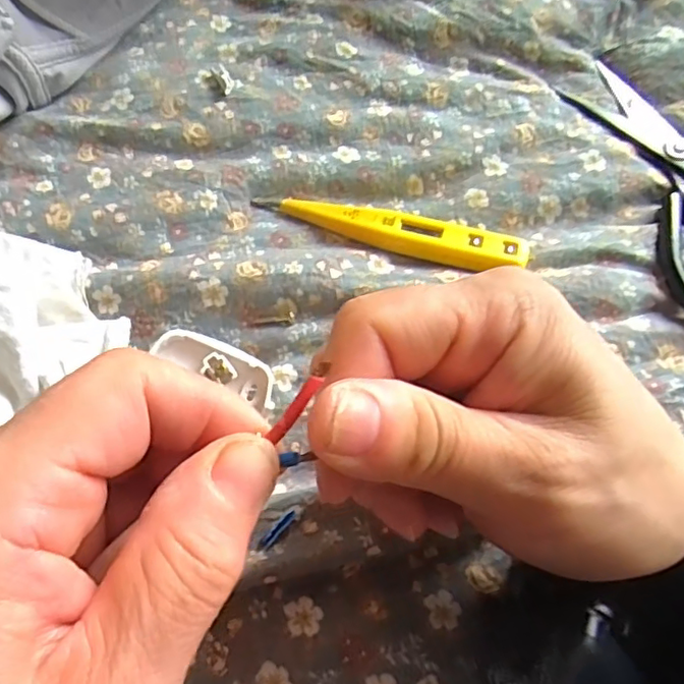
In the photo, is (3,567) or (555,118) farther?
(555,118)

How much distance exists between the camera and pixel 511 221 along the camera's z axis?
285mm

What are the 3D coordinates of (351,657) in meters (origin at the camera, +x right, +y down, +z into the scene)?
(0.003, 0.103, 0.195)

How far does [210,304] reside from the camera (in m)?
0.255

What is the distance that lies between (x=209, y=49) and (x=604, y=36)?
21.1cm

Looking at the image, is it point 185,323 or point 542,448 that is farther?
point 185,323

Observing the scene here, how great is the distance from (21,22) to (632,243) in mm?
295

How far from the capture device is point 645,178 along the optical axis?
0.291m

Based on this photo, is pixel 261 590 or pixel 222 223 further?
pixel 222 223

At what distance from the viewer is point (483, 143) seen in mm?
295

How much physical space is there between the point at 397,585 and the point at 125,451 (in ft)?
0.420

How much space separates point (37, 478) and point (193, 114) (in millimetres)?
232

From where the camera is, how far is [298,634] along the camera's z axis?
0.197m

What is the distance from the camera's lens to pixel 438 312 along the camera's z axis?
0.144m

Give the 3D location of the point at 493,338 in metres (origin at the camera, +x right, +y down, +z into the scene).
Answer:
(0.036, -0.001, 0.143)

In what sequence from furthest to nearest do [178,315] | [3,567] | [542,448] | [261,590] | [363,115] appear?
[363,115], [178,315], [261,590], [542,448], [3,567]

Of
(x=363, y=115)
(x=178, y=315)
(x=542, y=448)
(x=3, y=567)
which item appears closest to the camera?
(x=3, y=567)

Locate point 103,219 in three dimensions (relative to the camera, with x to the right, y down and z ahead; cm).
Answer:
(-10.8, -5.6, 26.9)

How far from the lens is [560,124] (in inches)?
11.95

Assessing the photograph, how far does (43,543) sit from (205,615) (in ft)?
0.107

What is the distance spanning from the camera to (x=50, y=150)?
285mm

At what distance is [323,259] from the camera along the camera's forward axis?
0.262 m
